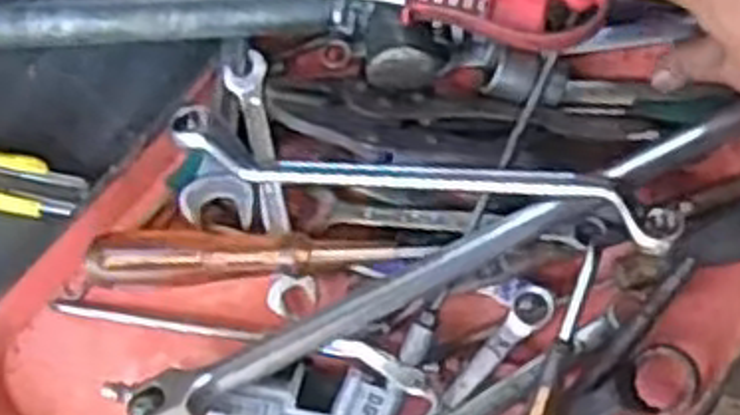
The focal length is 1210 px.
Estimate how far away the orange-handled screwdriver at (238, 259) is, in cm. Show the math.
Edge pixels: (84, 255), (426, 255)
Physical span across the view ≈ 16.8 cm
Span in pixels = 426 - 84 = 342 px
Distance from the camera = focal length * physical span / span in pixels = 1210 * 16.8 / 342 = 59.4 cm
